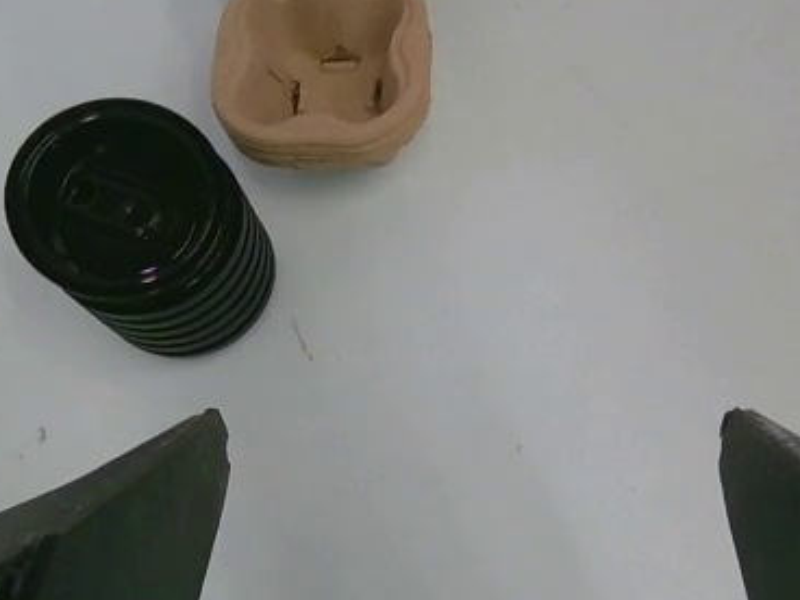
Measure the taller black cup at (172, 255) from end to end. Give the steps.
Physical span ≈ 12.5 cm
Edges: (42, 125), (246, 329)
Apparent span = √((246 − 42)² + (329 − 125)²) = 288 px
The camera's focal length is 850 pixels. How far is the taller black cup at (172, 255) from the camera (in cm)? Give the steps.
Distance = focal length × physical span / apparent span = 850 × 12.5 / 288 = 36.9 cm
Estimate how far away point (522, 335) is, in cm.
42.2
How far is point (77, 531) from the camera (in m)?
0.10
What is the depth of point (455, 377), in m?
0.42
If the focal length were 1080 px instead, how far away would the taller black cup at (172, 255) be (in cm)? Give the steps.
Distance = focal length × physical span / apparent span = 1080 × 12.5 / 288 = 46.9 cm
